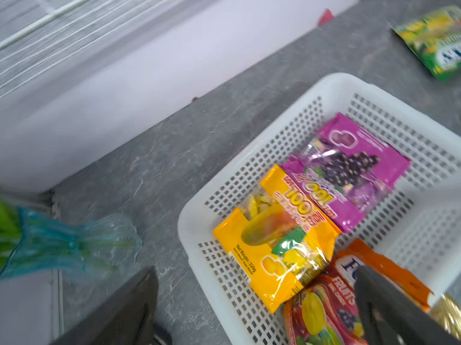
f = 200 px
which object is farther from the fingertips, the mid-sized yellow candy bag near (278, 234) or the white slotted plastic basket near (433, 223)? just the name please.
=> the white slotted plastic basket
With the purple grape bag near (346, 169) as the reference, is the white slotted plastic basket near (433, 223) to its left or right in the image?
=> right
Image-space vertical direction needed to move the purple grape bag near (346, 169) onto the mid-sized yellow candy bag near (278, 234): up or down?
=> down
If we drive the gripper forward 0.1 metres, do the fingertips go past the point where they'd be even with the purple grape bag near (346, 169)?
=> no
